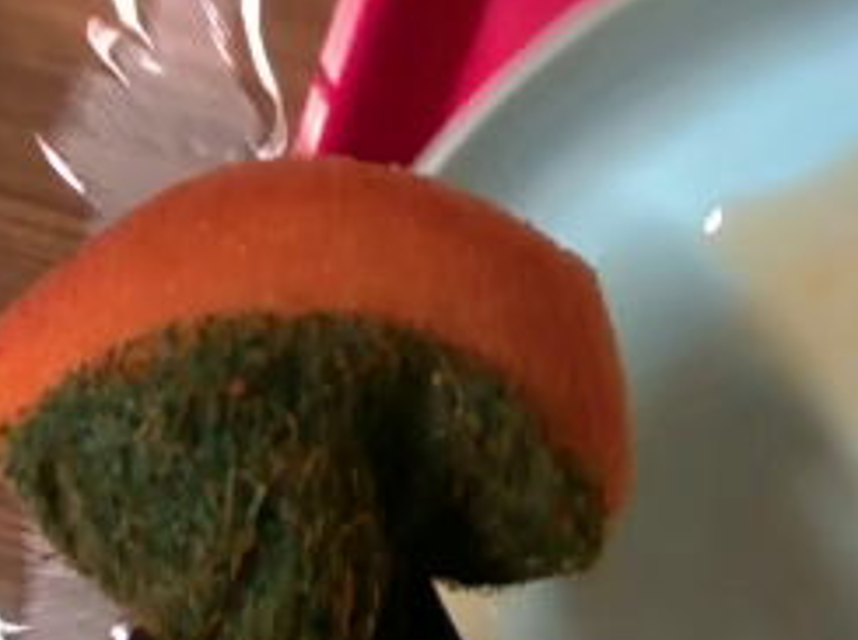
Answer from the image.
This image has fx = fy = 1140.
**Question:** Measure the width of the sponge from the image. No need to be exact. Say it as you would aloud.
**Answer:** Four centimetres

